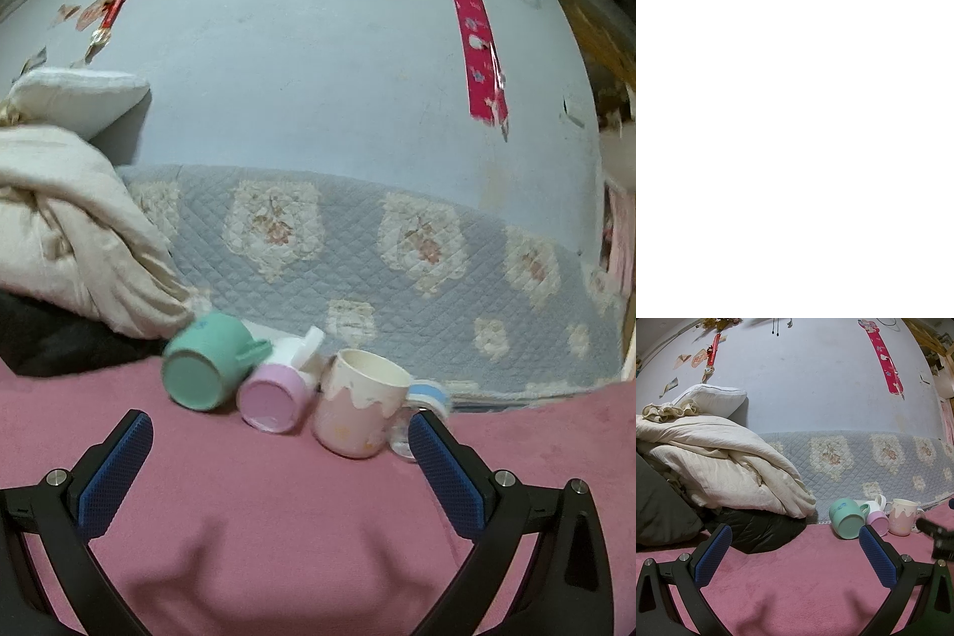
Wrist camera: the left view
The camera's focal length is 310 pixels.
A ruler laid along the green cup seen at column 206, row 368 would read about 11.8 centimetres.
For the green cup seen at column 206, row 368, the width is 8.3 centimetres.
